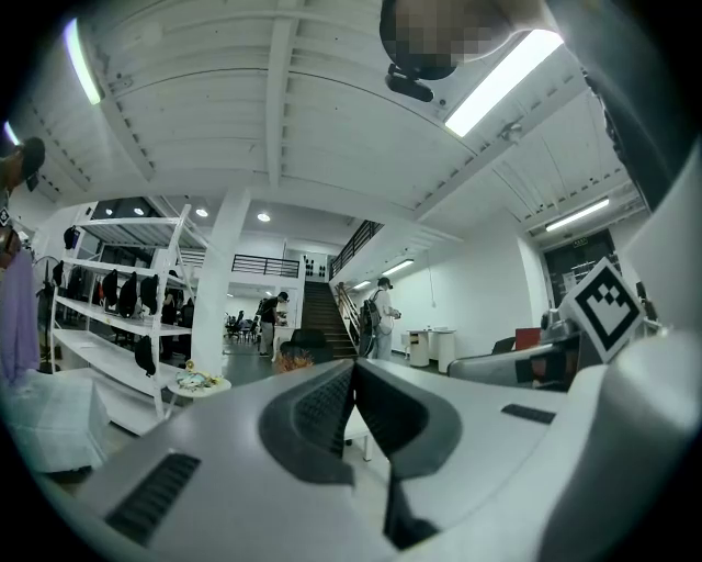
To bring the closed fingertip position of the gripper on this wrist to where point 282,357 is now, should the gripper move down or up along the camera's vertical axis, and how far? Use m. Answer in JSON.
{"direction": "down", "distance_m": 0.391}

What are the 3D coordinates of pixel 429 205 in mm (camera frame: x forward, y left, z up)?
(2038, -1060, 1033)

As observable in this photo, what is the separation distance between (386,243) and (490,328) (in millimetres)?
2464

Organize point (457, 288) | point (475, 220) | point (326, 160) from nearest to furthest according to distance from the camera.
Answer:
1. point (326, 160)
2. point (475, 220)
3. point (457, 288)

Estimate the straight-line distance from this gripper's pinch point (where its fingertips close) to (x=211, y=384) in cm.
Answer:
138.5

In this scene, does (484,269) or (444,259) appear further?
(444,259)

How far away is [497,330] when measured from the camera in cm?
207.0

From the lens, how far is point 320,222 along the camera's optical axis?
7.08 m

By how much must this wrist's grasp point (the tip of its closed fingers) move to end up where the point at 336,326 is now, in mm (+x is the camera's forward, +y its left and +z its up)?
(4342, 449, -1209)

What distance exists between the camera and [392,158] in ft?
4.94

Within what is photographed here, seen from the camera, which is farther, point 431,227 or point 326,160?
point 431,227

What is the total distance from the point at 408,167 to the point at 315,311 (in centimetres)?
417.2

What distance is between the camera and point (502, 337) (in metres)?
1.97

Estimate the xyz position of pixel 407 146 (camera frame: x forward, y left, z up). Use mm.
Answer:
(1345, -554, 1350)

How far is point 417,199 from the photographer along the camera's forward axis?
2.10 metres

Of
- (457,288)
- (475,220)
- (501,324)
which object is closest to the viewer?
(501,324)

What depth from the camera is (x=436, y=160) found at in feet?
4.78

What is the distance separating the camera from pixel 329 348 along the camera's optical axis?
156.2cm

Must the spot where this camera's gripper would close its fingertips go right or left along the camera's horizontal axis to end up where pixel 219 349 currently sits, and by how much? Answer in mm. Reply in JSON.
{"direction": "left", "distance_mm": 1280}

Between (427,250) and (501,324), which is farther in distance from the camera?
(427,250)

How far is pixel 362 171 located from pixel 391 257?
8.353 ft

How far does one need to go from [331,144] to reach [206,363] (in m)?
2.37

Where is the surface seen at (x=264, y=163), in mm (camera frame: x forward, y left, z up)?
(1511, 987, 1337)

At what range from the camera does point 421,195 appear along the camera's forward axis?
202.5 cm

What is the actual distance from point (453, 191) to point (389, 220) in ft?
3.04

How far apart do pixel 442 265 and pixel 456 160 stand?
2255 millimetres

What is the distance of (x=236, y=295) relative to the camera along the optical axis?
236.57 inches
